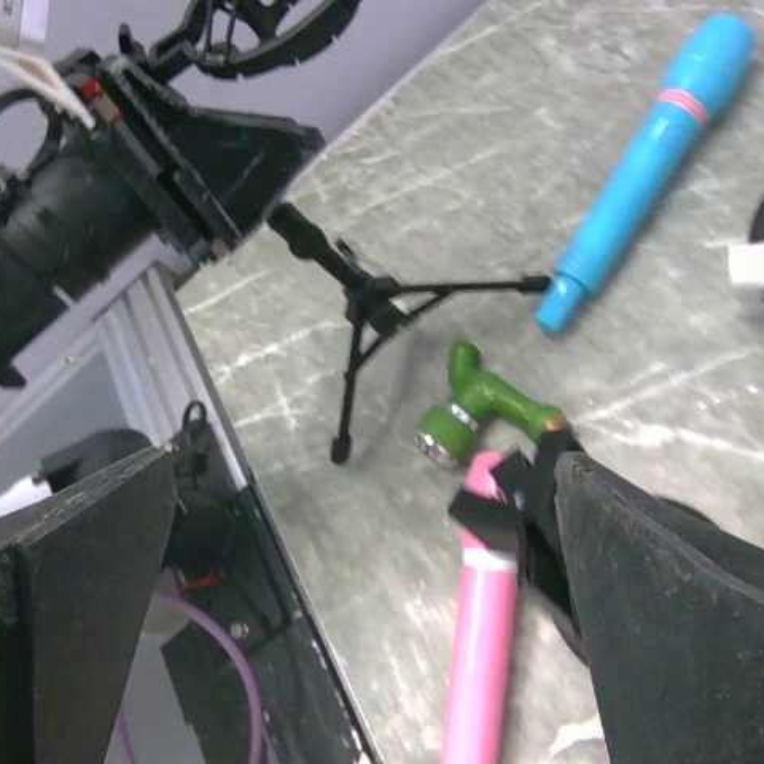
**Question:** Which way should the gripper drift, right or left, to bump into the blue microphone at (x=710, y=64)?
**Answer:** right

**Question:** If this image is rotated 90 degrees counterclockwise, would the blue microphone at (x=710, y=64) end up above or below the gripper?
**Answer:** above

